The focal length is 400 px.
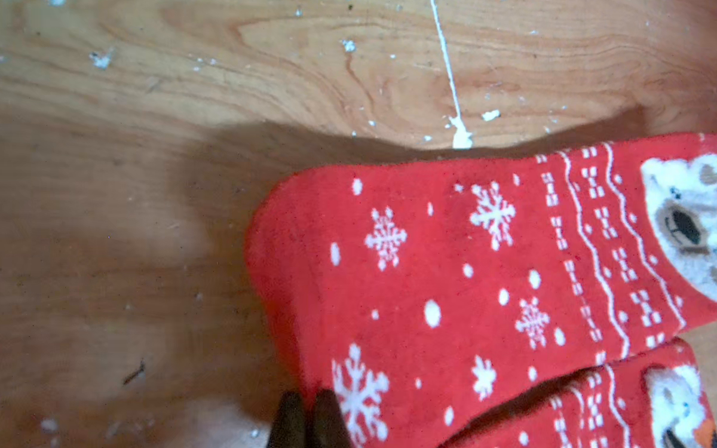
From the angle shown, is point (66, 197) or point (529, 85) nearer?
point (66, 197)

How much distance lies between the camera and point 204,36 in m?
0.110

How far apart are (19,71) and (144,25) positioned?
33 mm

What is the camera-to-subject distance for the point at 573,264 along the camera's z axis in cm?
17.9

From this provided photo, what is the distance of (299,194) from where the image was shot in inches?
4.39

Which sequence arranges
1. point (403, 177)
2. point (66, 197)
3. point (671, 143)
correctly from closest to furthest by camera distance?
point (66, 197) < point (403, 177) < point (671, 143)

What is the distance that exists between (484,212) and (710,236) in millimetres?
134

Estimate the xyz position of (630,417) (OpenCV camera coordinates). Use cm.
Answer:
(11.1, 7.4, 19.3)

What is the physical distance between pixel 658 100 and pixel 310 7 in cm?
21.8

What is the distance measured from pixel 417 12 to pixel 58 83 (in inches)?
4.95

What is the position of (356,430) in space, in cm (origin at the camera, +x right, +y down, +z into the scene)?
(-0.2, 5.3, 11.8)

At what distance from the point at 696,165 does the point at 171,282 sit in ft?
0.838

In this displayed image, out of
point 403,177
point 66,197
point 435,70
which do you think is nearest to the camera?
point 66,197

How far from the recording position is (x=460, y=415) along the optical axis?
14.0cm

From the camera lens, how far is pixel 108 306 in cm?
9.5

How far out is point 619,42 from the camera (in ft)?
0.755

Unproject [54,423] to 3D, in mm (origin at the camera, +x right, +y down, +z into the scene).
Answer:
(-71, 43, 89)

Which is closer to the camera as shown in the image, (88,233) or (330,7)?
(88,233)

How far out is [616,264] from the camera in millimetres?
192

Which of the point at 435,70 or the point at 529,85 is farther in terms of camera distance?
the point at 529,85

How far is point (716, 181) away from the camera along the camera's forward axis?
0.754ft

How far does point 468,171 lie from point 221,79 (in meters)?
0.091

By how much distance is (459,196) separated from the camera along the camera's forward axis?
0.485ft
